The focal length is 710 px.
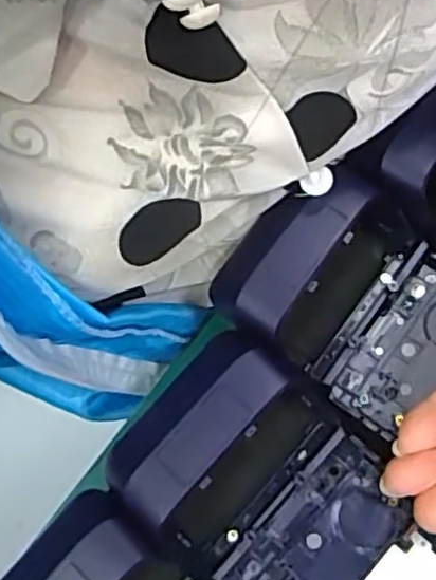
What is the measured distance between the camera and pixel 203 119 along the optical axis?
229 mm

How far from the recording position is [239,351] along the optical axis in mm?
279

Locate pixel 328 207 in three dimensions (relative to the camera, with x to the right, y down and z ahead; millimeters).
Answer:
(45, -34, 286)

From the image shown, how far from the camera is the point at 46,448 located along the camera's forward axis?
1196 millimetres

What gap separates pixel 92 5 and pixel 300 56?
0.07 m

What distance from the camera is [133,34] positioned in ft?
0.68

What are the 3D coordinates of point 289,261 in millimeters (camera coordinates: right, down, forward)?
(29, -12, 285)

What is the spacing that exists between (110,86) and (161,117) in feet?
0.06

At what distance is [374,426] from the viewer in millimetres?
302

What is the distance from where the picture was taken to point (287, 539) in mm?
296

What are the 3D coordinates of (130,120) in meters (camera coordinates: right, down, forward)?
(-0.027, -0.054, 0.222)

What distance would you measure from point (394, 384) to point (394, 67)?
0.14 meters

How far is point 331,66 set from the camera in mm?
224

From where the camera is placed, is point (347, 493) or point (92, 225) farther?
point (347, 493)

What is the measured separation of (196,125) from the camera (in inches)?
8.99

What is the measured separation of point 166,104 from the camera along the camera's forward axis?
0.23 meters

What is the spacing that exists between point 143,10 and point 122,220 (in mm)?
67

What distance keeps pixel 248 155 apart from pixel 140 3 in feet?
0.22

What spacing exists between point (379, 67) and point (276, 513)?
18.4cm
